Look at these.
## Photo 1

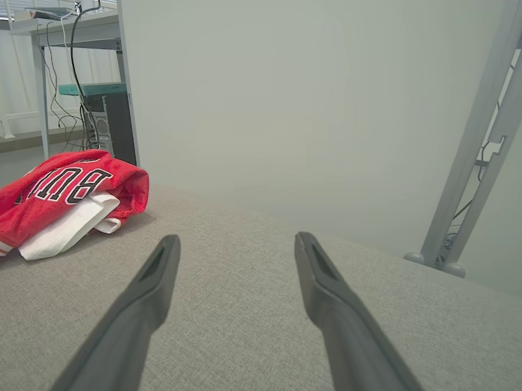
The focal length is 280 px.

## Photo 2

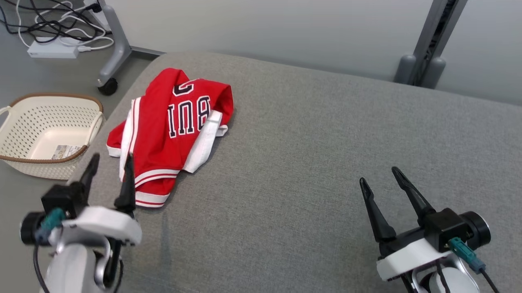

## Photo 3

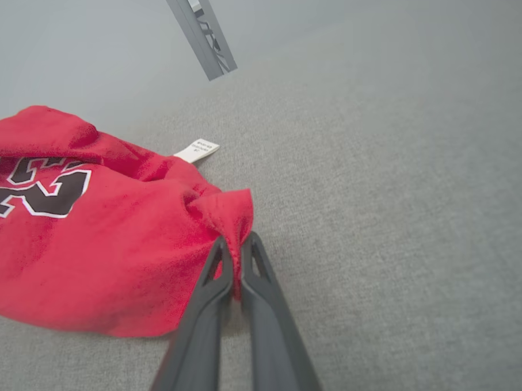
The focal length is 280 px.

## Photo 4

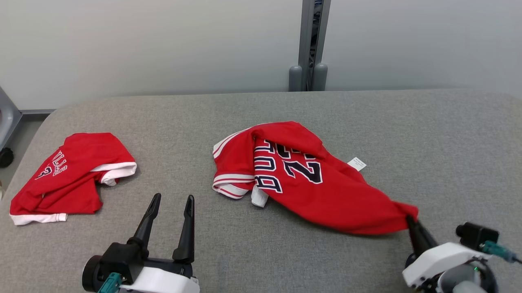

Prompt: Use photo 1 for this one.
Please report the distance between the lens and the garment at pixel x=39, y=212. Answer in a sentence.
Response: As far as I can tell, the garment at pixel x=39, y=212 is 0.304 m from the camera.

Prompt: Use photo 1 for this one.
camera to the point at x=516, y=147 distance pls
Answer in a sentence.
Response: The range from the camera to the point at x=516, y=147 is 0.498 m.

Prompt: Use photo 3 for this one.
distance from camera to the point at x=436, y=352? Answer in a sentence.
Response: The distance from the camera to the point at x=436, y=352 is 0.102 m.

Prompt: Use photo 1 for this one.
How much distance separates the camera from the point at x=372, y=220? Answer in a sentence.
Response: The estimated depth of the point at x=372, y=220 from the camera is 0.656 m.

